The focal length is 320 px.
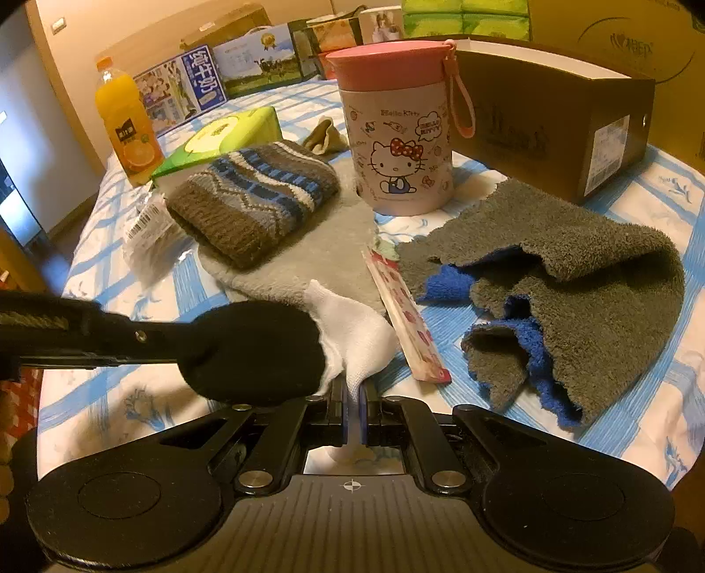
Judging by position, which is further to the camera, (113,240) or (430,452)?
(113,240)

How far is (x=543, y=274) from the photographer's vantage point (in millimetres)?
144

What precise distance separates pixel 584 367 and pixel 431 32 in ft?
2.245

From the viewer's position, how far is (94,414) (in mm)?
189

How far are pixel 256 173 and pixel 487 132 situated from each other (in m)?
0.219

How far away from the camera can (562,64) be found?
0.307 meters

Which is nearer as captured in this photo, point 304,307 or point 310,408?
point 310,408

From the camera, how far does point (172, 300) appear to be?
0.839 feet

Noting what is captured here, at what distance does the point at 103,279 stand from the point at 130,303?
0.097m

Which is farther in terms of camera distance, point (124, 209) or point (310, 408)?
point (124, 209)

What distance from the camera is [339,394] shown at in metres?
0.113

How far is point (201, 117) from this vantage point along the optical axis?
2.633 ft

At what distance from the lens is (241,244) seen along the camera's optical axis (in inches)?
7.86

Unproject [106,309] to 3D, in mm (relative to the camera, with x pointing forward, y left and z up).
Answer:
(271, 250, -5)

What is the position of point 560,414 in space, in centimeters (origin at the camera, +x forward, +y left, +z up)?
(13.5, -10.5, -5.6)

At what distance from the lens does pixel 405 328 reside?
0.554 ft

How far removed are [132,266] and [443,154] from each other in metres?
0.292

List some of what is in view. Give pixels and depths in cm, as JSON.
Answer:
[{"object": "fleece cloth", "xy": [317, 260], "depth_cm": 21.7}, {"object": "cup", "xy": [398, 132], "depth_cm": 21.3}, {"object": "knit hat", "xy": [255, 198], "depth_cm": 22.0}]
